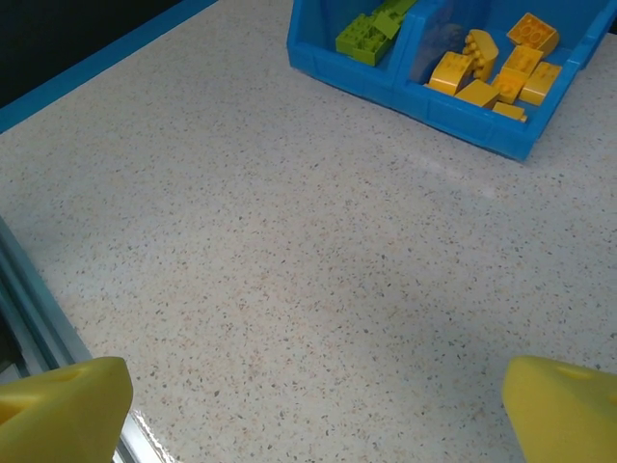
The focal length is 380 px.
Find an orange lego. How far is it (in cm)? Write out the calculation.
Location: (532, 33)
Edge pixels: (516, 24), (553, 48)
Span in the image = √((553 − 516)² + (48 − 24)²) = 44 px
Physical span ≈ 5.5 cm
Distance from the camera = focal length × physical span / span in the image = 380 × 5.5 / 44 = 47.5 cm
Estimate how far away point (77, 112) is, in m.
0.54
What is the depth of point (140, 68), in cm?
57.1
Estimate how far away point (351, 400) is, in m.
0.30
